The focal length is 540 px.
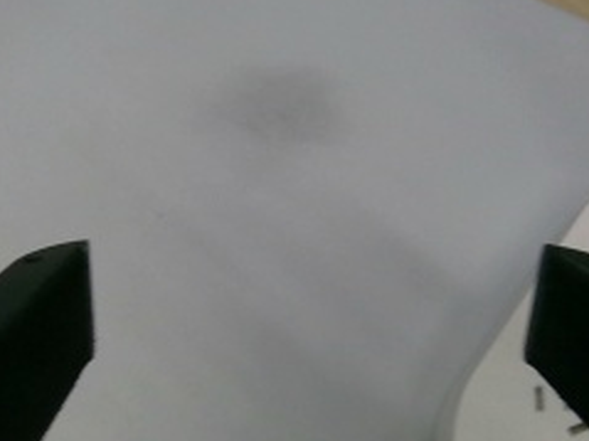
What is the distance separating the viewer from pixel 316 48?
0.992ft

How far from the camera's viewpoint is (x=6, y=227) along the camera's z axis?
240mm

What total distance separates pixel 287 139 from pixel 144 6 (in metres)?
0.136

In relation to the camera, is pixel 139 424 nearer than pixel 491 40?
Yes

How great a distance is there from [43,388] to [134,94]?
23.5cm

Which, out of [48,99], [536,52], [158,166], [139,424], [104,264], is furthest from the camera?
[536,52]

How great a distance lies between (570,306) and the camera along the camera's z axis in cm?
8.8

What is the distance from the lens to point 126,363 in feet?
0.683

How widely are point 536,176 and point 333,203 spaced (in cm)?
9.6

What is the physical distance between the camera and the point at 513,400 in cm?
17.5

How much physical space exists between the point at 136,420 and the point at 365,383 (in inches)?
3.47

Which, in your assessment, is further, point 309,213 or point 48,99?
point 48,99

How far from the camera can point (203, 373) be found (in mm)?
207

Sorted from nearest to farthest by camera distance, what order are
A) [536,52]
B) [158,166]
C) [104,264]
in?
[104,264] → [158,166] → [536,52]

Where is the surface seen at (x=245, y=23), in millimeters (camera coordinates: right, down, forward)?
(-29, -115, 313)

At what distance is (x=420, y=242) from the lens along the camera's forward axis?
0.784 feet

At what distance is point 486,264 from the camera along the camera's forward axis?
23.4 centimetres

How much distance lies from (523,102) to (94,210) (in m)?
0.221

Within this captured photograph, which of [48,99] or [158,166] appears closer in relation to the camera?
[158,166]

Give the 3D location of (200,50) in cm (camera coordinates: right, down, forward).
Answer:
(-5.3, -9.6, 30.0)

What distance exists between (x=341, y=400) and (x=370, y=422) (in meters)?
0.013

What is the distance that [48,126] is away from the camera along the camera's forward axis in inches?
10.67

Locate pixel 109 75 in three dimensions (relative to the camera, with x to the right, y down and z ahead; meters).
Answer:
(-0.103, -0.081, 0.290)
